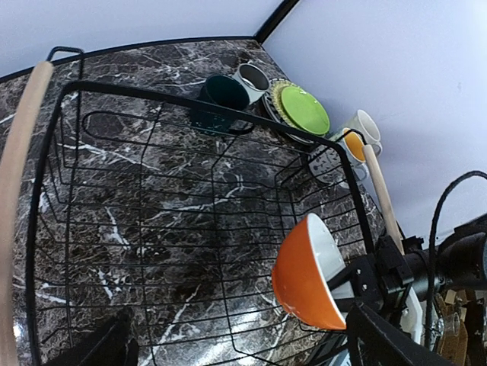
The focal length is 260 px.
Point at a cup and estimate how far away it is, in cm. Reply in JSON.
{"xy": [249, 75], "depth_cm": 51.2}
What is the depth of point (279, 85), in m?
0.615
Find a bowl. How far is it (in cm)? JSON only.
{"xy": [308, 261], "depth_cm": 19.1}
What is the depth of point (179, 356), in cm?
30.0
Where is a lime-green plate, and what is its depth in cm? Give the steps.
Pixel: (307, 112)
Edge pixels: (283, 89), (326, 132)
Size in pixels = √((326 - 283)² + (132 - 89)²) = 61 px
True size ≈ 15.0 cm
Depth = focal length · true size / size in pixels = 260 · 15.0 / 61 = 63.9 cm
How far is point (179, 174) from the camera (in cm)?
42.1
